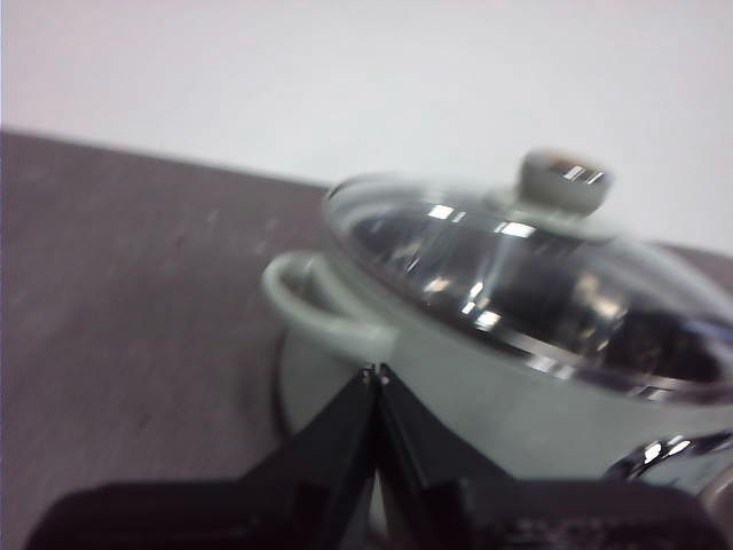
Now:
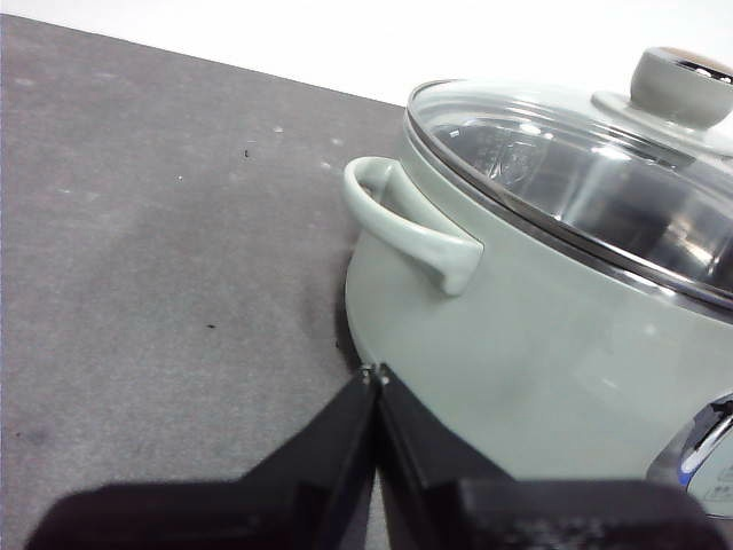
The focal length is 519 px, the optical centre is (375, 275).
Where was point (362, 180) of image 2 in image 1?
[284, 278]
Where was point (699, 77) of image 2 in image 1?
[569, 180]
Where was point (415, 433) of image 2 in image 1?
on the gripper
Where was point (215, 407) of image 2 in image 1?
hidden
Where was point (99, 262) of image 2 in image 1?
[29, 364]
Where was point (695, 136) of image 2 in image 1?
[578, 223]
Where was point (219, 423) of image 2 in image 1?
hidden
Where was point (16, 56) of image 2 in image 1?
out of view
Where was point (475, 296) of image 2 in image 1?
hidden
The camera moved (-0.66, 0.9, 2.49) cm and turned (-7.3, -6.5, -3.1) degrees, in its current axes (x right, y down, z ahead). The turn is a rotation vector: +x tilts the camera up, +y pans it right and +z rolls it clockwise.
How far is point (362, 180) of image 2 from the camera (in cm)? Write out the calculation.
In image 1: (284, 278)
Lens distortion: small
Without the rotation = (284, 278) rotated by (7.3, 6.5, 3.1) degrees = (345, 209)
Disparity in y = 209 - 180 = 29 px
Pixels from centre = 209 - 275 = -66 px
Depth = (focal length * move down - pixels from centre * move ahead) / disparity = (519 * 0.9 - (-66) * 2.49) / 29 = (467.1 - (-164.34)) / 29 = 631.44 / 29 = 21.8 cm
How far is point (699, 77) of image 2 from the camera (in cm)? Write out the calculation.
In image 1: (569, 180)
Lens distortion: small
Without the rotation = (569, 180) rotated by (7.3, 6.5, 3.1) degrees = (654, 116)
Disparity in x = 654 - 699 = -45 px
Pixels from centre = 654 - 375 = 279 px
Depth = (focal length * move right - pixels from centre * move ahead) / disparity = (519 * (-0.66) - 279 * 2.49) / (-45) = (-342.54 - 694.71) / (-45) = -1037.25 / (-45) = 23.1 cm
